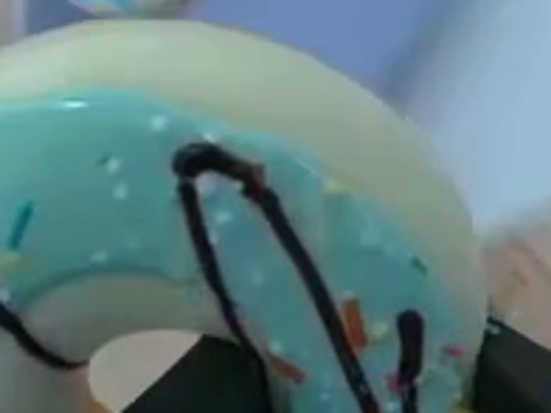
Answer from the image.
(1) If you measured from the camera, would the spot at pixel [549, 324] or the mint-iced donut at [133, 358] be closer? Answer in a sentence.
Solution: For the spot at pixel [549, 324] versus the mint-iced donut at [133, 358], closer to the camera is the mint-iced donut at [133, 358].
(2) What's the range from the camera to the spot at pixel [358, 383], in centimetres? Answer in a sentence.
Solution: The distance from the camera to the spot at pixel [358, 383] is 9.1 centimetres.
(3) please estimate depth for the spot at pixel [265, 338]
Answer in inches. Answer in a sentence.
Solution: The camera sees the spot at pixel [265, 338] at a depth of 3.6 inches.
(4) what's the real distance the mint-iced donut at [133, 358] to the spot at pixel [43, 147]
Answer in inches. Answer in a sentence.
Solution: Between the mint-iced donut at [133, 358] and the spot at pixel [43, 147], the distance is 1.1 inches.
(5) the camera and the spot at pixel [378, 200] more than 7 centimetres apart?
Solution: Yep
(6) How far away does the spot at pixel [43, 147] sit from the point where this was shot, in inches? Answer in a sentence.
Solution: Along the camera's viewing axis, the spot at pixel [43, 147] is 3.4 inches out.
